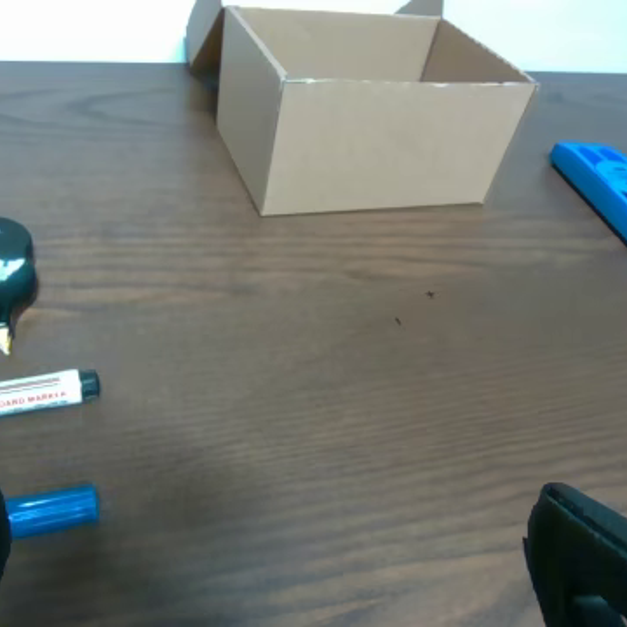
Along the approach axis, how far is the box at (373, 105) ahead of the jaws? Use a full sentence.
Only counting the approach direction, the box at (373, 105) is forward of the fingertip plane by 12.0 in.
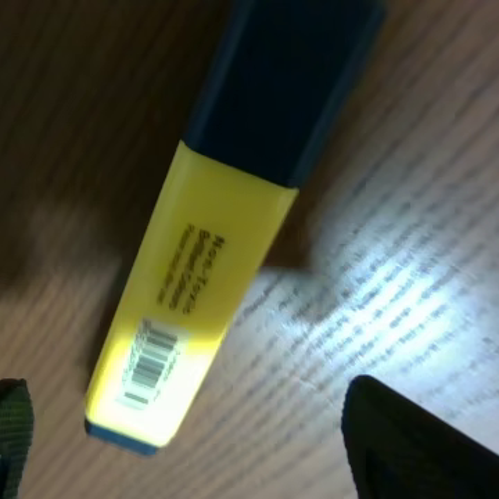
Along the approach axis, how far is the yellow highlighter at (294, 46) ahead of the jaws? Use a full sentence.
Only counting the approach direction, the yellow highlighter at (294, 46) is forward of the fingertip plane by 0.4 in.
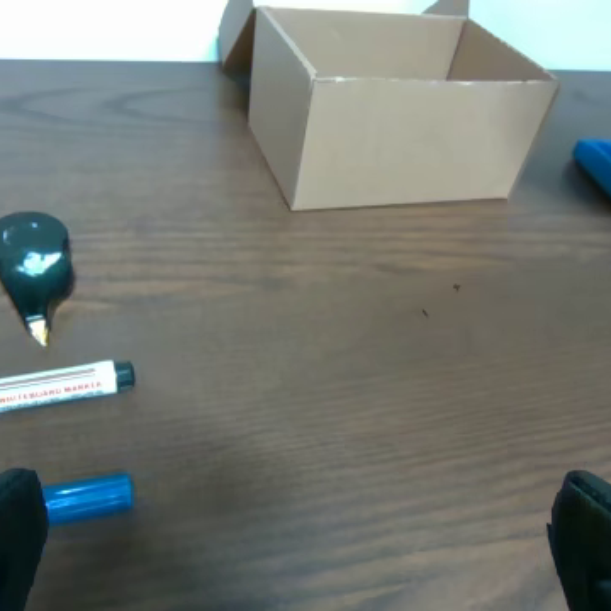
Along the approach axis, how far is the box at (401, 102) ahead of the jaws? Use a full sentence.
Only counting the approach direction, the box at (401, 102) is forward of the fingertip plane by 12.0 in.
